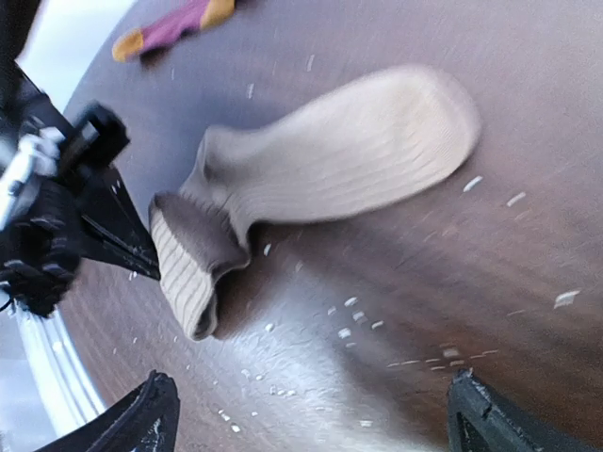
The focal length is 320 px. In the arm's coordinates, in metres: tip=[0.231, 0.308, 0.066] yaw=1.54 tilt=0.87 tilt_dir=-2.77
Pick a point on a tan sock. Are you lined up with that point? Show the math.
Tan sock: at (375, 141)
Going straight down, the gripper lands at: (357, 377)
Error right in the image ≈ 0.021 m
Error up in the image ≈ 0.114 m
Image right, in the arm's axes = (cos(yaw), sin(yaw)) = (cos(1.54), sin(1.54)) = (0.031, 1.000)
Image up, in the arm's axes = (-sin(yaw), cos(yaw)) = (-1.000, 0.031)
Move = error right × image right + error up × image up = 0.021 × (0.031, 1.000) + 0.114 × (-1.000, 0.031) = (-0.113, 0.025) m
Target = tip + move = (0.231, 0.308) + (-0.113, 0.025) = (0.118, 0.333) m
Distance to move = √((-0.113)² + 0.025²) = 0.116 m
Lined up (within 0.02 m)? 0.116 ≥ 0.02, so no
